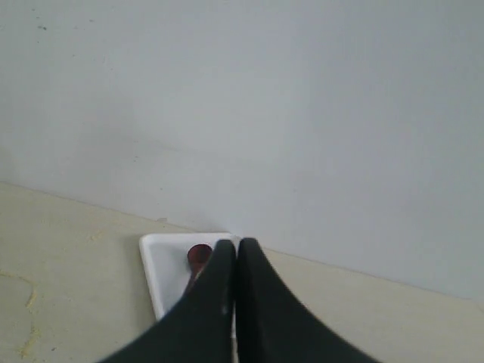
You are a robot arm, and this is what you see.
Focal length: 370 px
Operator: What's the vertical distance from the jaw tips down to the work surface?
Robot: I'd estimate 0.257 m.
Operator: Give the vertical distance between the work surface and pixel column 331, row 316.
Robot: It's 0.000 m up.
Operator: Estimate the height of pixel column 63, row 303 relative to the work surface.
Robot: It's 0.000 m up.
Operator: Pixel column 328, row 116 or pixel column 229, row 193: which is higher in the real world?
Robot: It's pixel column 328, row 116.
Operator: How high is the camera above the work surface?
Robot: It's 0.317 m up.
